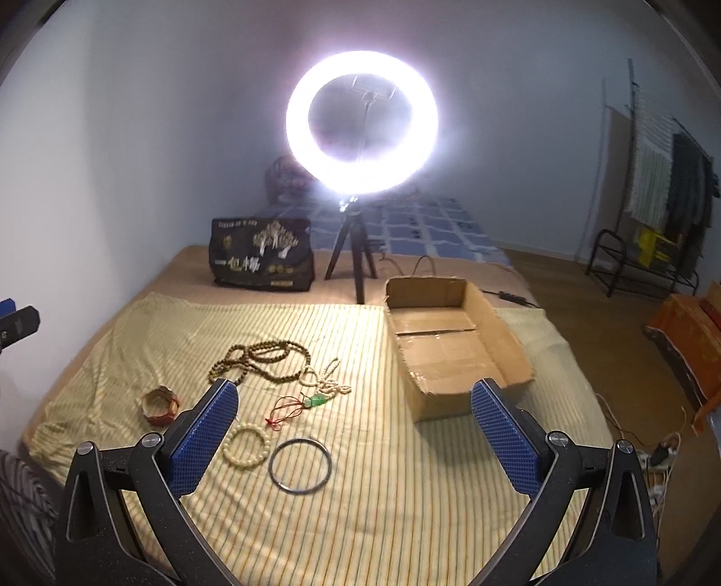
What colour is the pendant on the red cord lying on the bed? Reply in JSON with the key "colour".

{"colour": "green"}

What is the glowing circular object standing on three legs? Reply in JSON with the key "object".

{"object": "ring light"}

Of the two, the box at (451, 347) and point (298, 259), which is closest to the camera?

The box at (451, 347)

Compute the norm of the vector from the box at (451, 347) to point (426, 337). In m, please.

0.044 metres

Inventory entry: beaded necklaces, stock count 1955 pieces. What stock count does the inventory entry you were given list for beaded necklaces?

The inventory entry lists a stock count of 1955 pieces.

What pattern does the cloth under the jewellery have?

The cloth has a pattern of stripes.

